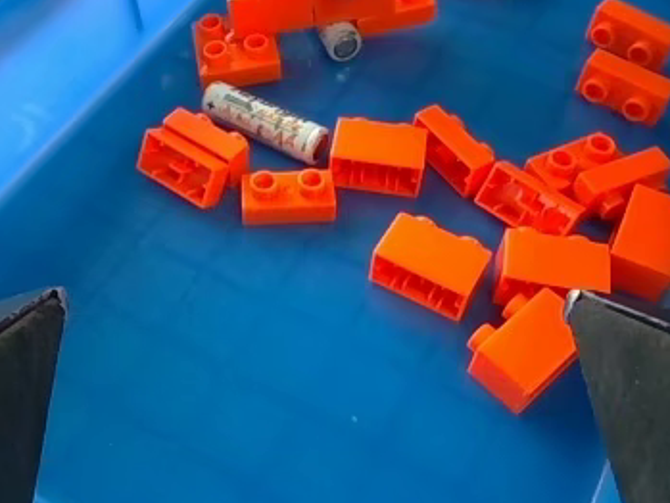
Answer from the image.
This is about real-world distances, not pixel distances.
Tell me the distance between the point at [6, 183] and the point at [496, 196]. A rough figure will do.
Answer: 16 centimetres
Where along the depth axis is the point at [108, 348], counting from the camera? A rough figure will do.
Answer: 21 centimetres
what is distance between the point at [108, 348] and the point at [509, 258]
A rough figure will do.
Answer: 12 centimetres
If I drew a straight line from the point at [651, 250] to the point at [135, 400], how long would it be? A rough figure will do.
Answer: 15 centimetres
closer one? the point at [651, 250] / the point at [137, 123]
Answer: the point at [651, 250]
